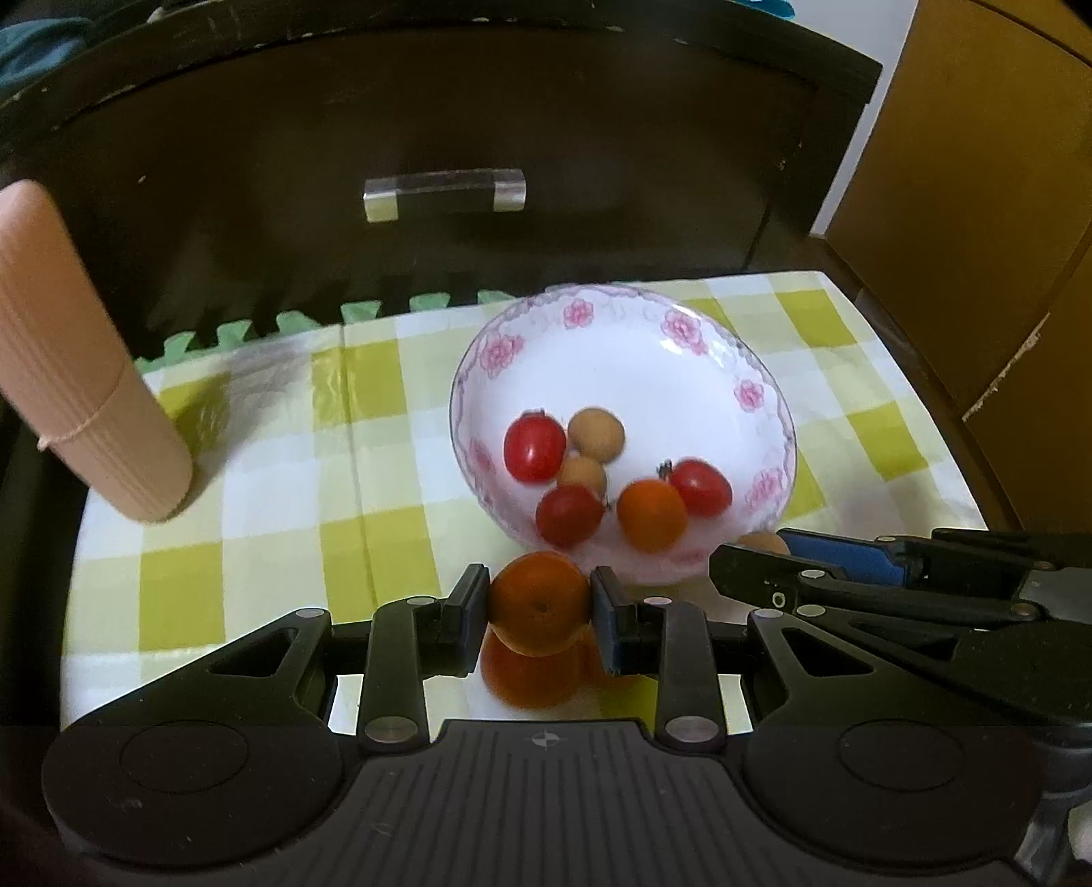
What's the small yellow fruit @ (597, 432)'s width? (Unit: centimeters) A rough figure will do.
3 centimeters
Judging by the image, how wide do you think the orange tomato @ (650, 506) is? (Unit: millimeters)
30 millimeters
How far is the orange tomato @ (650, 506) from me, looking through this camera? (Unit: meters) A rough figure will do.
0.22 meters
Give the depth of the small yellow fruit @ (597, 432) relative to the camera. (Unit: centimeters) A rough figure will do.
25 centimeters
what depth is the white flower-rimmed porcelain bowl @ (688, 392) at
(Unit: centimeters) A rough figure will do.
29 centimeters
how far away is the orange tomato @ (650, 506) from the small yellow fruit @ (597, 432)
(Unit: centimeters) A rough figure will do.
5 centimeters
